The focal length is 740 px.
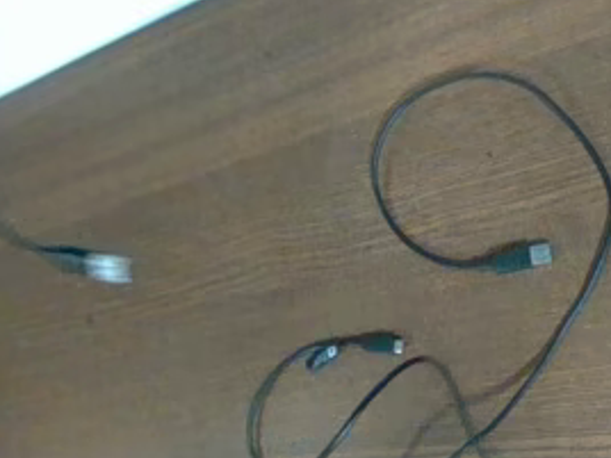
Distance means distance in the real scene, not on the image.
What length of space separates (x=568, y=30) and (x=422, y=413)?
269 mm

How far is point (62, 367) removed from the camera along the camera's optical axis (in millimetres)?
690

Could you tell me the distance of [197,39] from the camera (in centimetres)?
64.6

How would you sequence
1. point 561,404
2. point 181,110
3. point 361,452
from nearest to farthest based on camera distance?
point 561,404, point 361,452, point 181,110

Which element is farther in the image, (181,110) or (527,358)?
(181,110)

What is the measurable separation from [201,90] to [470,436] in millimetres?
357

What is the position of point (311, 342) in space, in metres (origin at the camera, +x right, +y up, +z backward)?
(0.006, -0.084, -0.545)

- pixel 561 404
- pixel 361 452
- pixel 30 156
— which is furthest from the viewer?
pixel 30 156

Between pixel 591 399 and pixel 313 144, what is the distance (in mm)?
274

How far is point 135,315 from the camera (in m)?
0.647

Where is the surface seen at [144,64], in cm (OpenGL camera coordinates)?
(-13.6, 14.2, -67.8)

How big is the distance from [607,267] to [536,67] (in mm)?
140

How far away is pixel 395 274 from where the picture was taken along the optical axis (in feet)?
1.680

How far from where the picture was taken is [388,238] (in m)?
0.518

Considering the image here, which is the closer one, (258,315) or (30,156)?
(258,315)

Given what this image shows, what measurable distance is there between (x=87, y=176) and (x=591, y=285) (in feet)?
1.516

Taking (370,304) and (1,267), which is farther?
(1,267)

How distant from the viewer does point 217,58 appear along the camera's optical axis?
63.1 centimetres

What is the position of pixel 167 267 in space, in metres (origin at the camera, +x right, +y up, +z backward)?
(-0.110, -0.033, -0.634)

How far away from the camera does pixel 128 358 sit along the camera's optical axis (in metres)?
0.646

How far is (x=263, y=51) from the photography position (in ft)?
1.983

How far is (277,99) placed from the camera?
1.938ft

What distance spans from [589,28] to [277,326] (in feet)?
1.000
